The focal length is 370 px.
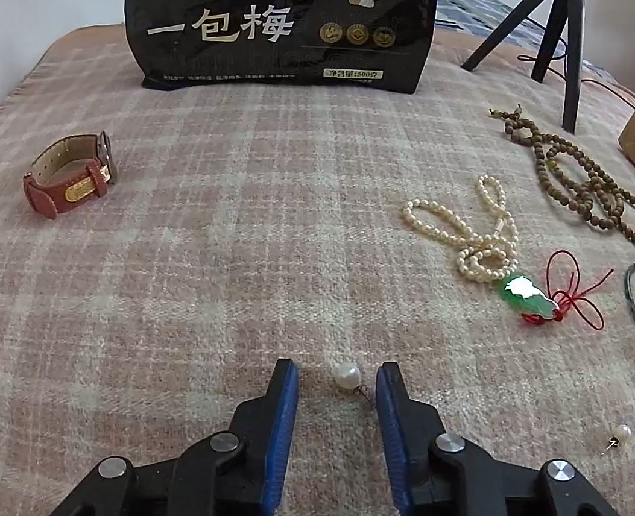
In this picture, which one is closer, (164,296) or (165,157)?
(164,296)

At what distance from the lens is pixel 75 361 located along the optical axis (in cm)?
12.0

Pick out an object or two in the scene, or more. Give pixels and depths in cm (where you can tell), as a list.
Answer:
- tripod [562, 19]
- pearl stud [349, 377]: 12.4 cm
- blanket [91, 318]: 13.2 cm
- pearl strand [469, 235]
- watch [71, 181]: 15.8 cm

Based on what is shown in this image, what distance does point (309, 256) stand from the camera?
160 mm

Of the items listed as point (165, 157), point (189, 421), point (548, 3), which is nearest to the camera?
point (189, 421)

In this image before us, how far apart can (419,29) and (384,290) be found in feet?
0.691

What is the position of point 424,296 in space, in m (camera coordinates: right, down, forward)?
(0.045, 0.016, 0.151)

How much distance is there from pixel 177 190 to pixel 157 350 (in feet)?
0.294

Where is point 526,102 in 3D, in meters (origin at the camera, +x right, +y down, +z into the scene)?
(0.205, -0.158, 0.305)

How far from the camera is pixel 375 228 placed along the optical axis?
0.569 ft

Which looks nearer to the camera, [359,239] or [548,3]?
[359,239]

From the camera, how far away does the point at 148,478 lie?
0.208 feet

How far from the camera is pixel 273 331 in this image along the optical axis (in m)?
0.136

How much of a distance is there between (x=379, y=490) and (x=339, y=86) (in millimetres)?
270

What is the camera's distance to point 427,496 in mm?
61

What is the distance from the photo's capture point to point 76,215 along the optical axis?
16.7cm

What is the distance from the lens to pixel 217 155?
0.202 metres

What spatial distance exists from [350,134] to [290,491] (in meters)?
0.197
